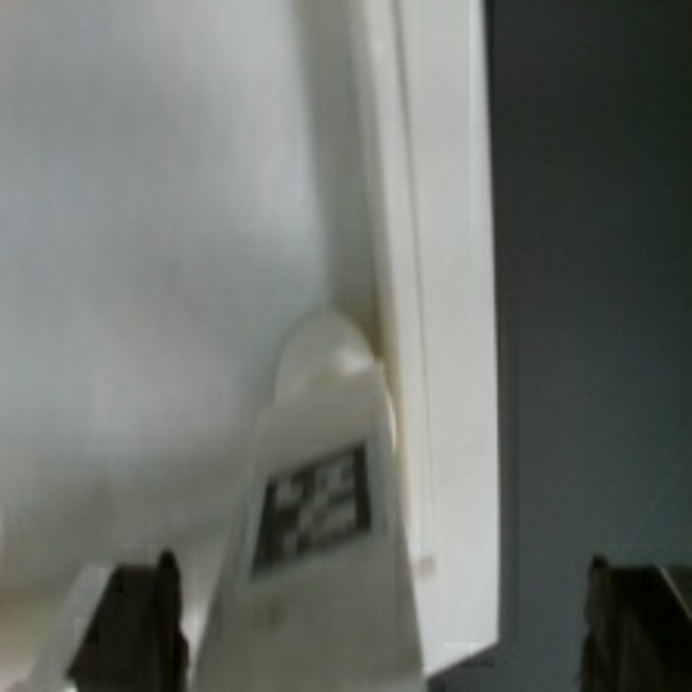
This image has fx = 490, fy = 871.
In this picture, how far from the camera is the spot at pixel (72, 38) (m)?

0.126

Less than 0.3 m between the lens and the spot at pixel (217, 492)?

Yes.

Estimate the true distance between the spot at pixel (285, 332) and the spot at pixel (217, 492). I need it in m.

0.036

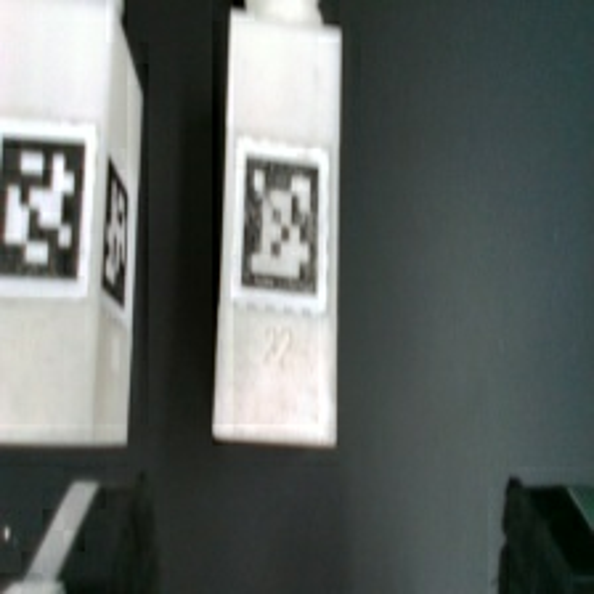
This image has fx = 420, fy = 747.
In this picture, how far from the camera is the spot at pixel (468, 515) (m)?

0.138

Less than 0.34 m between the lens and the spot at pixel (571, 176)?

Yes.

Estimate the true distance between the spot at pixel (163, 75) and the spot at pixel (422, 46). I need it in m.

0.092

